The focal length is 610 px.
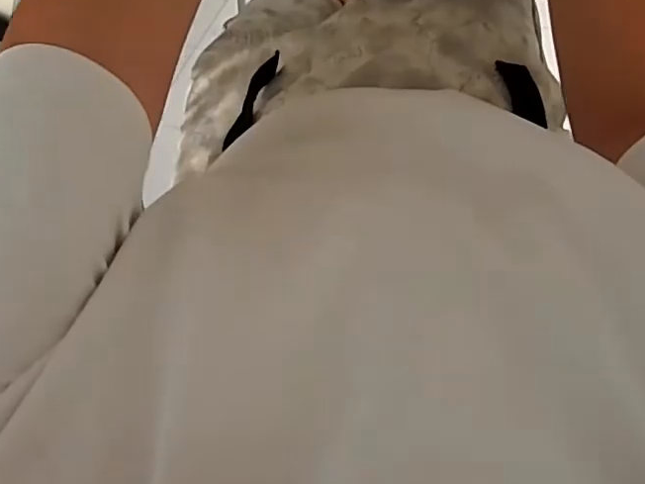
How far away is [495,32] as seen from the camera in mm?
533

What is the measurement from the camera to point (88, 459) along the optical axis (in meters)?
0.19

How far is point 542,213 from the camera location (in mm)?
287

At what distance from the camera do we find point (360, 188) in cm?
32.4

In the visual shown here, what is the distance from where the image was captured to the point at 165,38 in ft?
1.02

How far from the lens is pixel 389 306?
24.6 centimetres

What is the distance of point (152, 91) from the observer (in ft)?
1.01

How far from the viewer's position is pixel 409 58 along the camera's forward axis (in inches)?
19.42

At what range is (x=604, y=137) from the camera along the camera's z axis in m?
0.40
